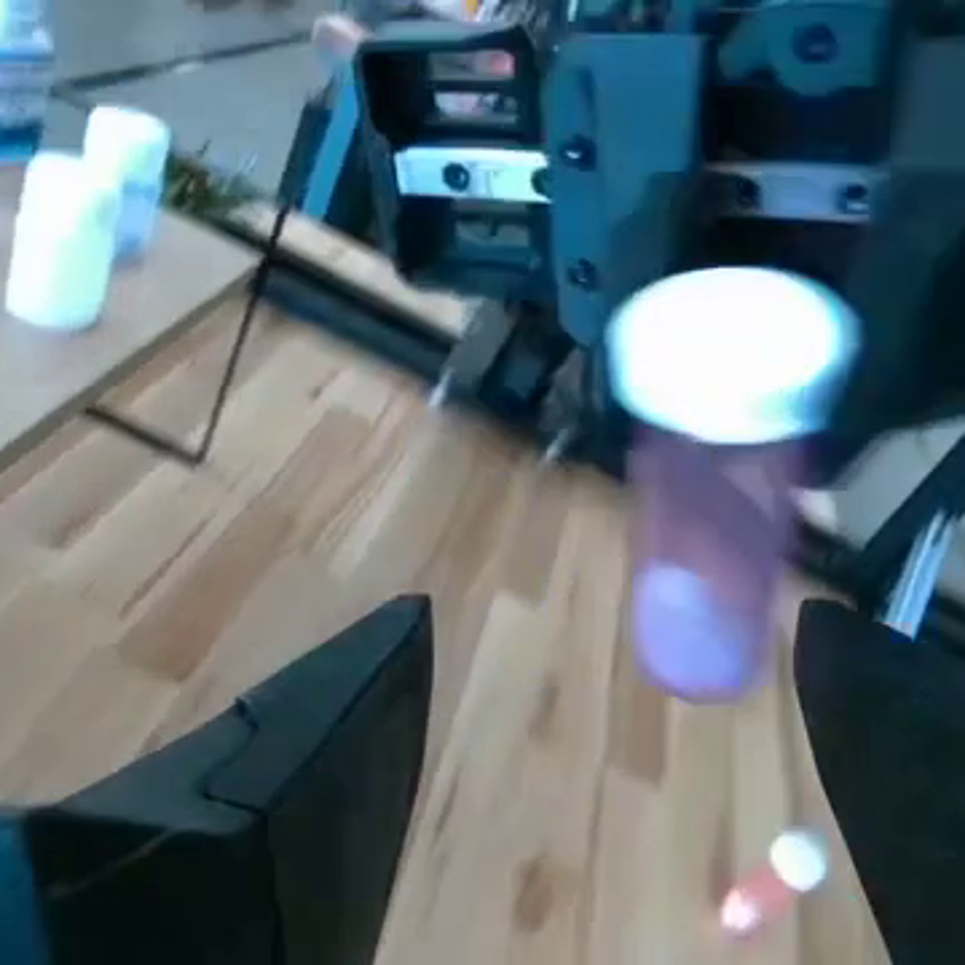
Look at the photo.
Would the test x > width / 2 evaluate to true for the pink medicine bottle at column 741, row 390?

Yes.

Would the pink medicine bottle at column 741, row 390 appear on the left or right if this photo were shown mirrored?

Left.

